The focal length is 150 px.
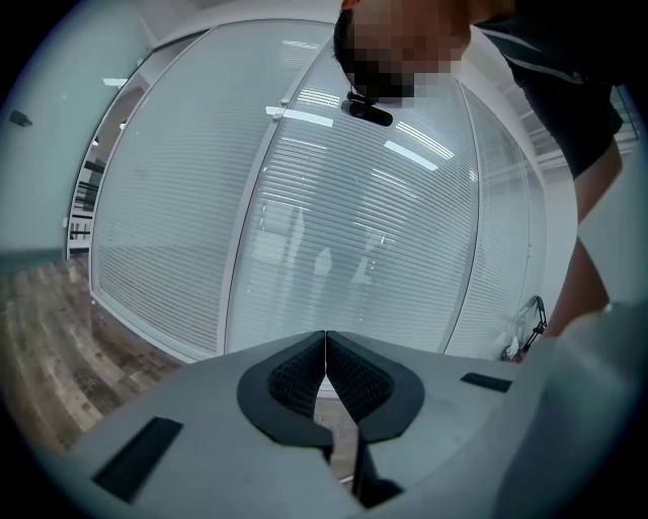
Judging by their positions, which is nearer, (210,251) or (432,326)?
(210,251)

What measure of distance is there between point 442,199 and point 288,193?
69.2 centimetres

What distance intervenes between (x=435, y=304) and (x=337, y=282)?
51.5 cm

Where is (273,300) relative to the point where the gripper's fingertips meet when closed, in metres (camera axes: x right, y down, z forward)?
(-0.193, 0.102, 0.430)

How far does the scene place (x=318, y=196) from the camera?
0.53m

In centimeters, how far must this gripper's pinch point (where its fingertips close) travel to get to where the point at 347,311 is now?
50.4

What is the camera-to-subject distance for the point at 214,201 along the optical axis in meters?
0.47

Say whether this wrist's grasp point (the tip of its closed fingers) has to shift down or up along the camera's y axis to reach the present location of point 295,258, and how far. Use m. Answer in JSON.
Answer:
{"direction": "up", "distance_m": 0.052}

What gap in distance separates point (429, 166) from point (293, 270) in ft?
2.52

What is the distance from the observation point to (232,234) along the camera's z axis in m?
0.48

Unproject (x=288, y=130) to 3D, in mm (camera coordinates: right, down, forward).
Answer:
(-139, -499, 482)

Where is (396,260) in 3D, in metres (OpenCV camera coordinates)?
(0.294, 0.005, 0.585)

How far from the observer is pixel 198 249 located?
1.543 feet

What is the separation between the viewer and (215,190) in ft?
1.51

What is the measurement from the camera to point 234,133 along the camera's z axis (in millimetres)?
446

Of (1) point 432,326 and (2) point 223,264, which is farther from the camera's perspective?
(1) point 432,326

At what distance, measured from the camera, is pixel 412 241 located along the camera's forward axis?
23.05 inches

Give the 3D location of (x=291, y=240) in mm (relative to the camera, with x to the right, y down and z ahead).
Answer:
(-115, -63, 529)

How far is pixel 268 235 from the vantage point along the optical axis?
20.31 inches

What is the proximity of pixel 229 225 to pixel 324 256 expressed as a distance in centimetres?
35.8

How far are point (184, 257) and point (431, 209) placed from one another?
1.04m

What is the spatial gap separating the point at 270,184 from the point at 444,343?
1.15m

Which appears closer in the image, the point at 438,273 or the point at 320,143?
the point at 320,143

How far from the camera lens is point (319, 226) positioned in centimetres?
53.7

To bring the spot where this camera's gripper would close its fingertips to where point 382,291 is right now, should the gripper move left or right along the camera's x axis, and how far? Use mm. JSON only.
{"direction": "right", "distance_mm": 228}
